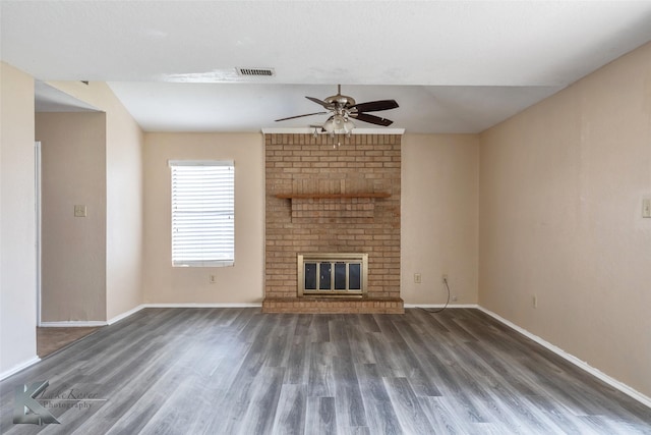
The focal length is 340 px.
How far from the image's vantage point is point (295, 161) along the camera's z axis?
471cm

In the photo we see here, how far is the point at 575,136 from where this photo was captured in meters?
2.89

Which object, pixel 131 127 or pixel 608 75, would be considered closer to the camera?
pixel 608 75

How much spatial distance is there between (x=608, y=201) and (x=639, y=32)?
1131 mm

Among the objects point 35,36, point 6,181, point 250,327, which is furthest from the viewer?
point 250,327

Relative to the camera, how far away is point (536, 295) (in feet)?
11.2

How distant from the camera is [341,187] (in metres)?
4.70

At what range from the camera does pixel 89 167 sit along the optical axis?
379cm

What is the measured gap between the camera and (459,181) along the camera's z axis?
4.78 metres

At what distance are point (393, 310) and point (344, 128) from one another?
2548 millimetres

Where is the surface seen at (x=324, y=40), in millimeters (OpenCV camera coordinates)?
(-3, -1151, 2189)

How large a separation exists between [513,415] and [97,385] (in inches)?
111

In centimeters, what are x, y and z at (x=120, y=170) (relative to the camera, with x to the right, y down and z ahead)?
(-250, -57, 411)

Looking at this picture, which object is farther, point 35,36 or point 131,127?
point 131,127

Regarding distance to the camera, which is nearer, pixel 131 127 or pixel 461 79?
pixel 461 79

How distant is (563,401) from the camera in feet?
7.32

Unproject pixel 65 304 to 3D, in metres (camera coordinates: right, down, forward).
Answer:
(-2.94, 0.98, 3.80)

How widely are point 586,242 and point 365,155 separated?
108 inches

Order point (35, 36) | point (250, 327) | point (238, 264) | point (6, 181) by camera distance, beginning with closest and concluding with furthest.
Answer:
point (35, 36), point (6, 181), point (250, 327), point (238, 264)

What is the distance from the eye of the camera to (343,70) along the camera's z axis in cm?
263

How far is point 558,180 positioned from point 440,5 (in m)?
2.13

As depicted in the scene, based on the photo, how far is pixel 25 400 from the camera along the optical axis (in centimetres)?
218

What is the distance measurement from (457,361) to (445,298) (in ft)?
6.44
